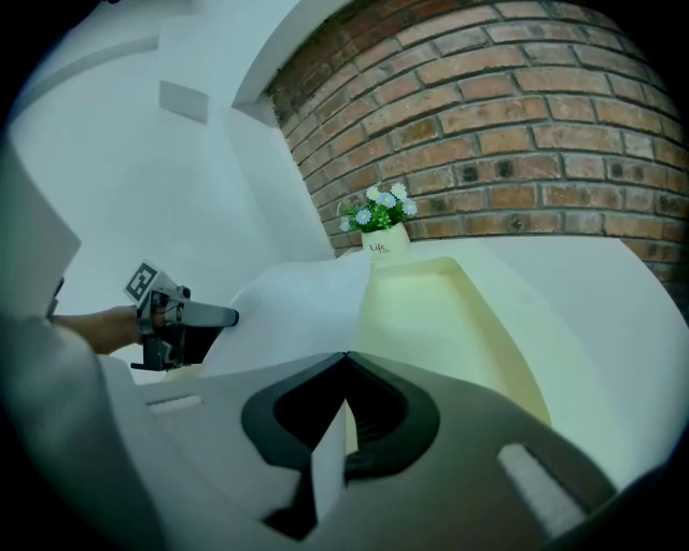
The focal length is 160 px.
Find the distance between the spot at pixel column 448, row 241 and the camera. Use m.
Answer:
~0.365 m
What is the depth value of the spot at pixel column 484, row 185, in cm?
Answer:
~25.9 cm
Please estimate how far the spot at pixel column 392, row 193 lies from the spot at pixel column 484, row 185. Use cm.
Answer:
~20.8 cm
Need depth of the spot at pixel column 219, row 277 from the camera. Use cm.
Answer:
~46.3 cm
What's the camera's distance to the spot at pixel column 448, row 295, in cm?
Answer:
~22.3 cm
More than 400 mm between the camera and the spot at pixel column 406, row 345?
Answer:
no
